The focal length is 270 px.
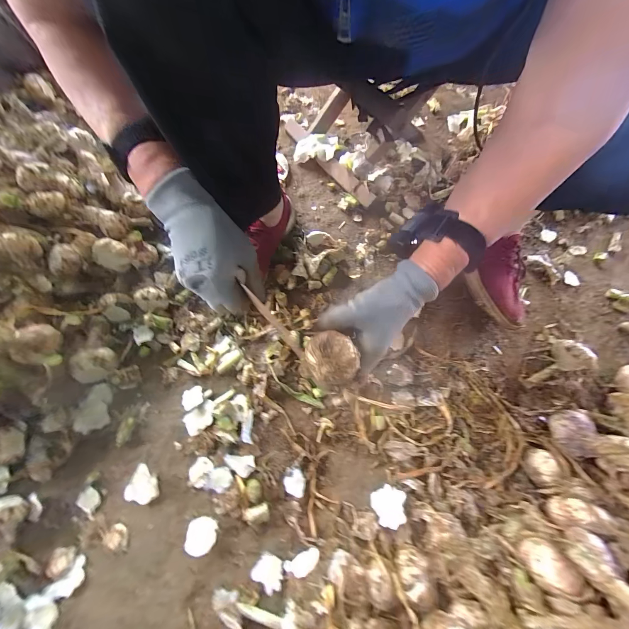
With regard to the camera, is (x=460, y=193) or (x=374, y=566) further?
(x=374, y=566)

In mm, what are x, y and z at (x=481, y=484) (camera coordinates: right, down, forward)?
(238, 242, 387)

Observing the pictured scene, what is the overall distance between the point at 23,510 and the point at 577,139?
2.284 feet

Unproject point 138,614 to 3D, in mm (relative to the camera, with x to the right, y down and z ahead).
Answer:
(-206, 352, 319)

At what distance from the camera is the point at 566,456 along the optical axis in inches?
14.80

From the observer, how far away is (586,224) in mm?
556

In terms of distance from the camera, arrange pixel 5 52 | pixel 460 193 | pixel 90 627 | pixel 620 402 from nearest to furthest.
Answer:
1. pixel 460 193
2. pixel 90 627
3. pixel 620 402
4. pixel 5 52

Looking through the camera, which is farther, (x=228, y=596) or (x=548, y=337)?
(x=548, y=337)

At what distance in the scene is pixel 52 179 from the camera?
42.5 centimetres

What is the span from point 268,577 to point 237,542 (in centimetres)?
5.5

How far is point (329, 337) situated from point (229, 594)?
0.352m

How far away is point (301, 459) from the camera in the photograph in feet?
1.266

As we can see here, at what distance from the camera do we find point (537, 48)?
21.3cm

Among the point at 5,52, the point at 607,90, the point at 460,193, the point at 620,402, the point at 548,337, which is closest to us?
the point at 607,90

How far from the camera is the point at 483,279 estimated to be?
0.446 metres

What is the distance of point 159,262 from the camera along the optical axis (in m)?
0.484

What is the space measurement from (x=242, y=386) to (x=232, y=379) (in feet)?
0.062

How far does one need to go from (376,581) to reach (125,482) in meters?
0.343

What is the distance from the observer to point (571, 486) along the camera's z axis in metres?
0.351

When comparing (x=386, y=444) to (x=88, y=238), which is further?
(x=88, y=238)

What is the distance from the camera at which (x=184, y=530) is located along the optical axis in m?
0.349

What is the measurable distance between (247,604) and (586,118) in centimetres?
59.7

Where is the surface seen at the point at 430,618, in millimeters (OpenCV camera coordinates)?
(121, 317, 284)
